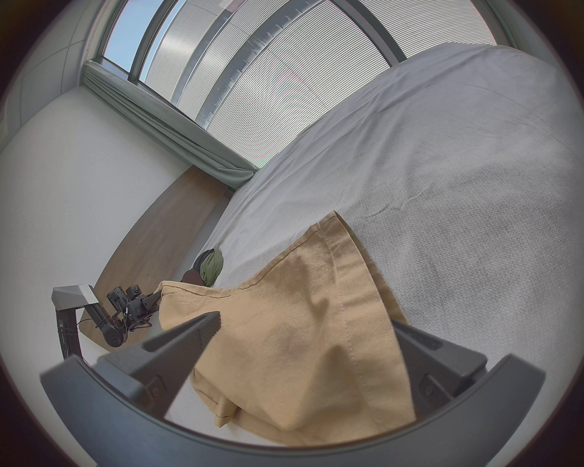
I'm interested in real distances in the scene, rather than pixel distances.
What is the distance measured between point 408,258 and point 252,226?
1.332 feet

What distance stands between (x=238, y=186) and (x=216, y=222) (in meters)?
0.36

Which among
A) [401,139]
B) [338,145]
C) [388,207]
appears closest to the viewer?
[388,207]

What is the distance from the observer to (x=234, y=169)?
1.19 meters

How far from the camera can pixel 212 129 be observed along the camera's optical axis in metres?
1.02

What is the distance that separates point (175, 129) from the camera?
933 mm

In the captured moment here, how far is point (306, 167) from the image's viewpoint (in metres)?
0.41

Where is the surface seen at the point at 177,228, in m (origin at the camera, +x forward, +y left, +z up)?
(0.948, 0.788, 0.037)

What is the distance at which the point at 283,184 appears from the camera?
46.6 cm

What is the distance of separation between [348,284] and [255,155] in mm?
1322

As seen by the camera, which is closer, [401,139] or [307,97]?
[401,139]

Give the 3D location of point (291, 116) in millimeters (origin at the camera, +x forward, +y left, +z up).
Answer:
(950, -2, 820)

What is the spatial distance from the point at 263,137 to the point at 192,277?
1.06 metres

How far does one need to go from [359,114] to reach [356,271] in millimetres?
488

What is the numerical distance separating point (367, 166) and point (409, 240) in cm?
14.7

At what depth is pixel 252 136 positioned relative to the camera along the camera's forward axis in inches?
42.38

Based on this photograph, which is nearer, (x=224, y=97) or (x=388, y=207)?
(x=388, y=207)

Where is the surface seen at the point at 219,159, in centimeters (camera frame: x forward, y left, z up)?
(113.3, 58.4, 59.9)

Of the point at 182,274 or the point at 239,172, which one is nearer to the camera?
the point at 182,274

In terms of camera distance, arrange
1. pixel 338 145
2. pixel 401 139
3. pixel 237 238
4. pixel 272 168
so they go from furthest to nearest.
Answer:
pixel 272 168 → pixel 237 238 → pixel 338 145 → pixel 401 139

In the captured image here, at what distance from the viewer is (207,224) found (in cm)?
112.8

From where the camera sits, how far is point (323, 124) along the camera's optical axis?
0.61m

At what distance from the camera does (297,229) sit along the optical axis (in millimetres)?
260
